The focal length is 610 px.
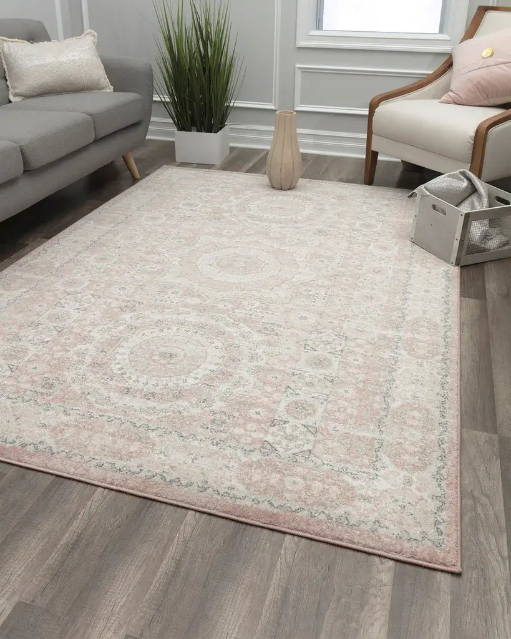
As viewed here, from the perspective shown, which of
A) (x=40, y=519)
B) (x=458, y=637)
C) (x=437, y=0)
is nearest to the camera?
(x=458, y=637)

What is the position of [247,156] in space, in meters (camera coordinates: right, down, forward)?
(-0.05, -1.06, 3.97)

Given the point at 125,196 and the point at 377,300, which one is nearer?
the point at 377,300

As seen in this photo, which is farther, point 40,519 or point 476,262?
point 476,262

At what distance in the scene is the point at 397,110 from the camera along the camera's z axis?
10.3 ft

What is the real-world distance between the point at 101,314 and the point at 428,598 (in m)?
1.33

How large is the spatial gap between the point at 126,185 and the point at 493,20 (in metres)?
2.18

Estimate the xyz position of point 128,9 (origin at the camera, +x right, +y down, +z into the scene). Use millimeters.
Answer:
(-838, -2050, 4066)

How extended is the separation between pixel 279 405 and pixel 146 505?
45cm

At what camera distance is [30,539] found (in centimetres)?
121

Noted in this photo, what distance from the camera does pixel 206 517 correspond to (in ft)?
4.18

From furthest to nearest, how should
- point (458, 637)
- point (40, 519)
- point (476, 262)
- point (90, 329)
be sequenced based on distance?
point (476, 262) > point (90, 329) > point (40, 519) > point (458, 637)

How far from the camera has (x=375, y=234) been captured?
271cm

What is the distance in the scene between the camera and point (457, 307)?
210 centimetres

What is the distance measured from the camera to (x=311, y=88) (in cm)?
398

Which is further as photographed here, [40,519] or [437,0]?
[437,0]

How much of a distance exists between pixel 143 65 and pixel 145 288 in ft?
5.80

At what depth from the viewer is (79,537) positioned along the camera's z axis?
122 cm

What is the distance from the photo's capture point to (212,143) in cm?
372

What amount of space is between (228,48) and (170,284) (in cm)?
209

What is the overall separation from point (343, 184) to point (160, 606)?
2731mm

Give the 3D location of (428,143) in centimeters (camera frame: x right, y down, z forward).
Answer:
(83, -85, 296)

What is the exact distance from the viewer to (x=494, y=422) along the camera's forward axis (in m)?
1.55
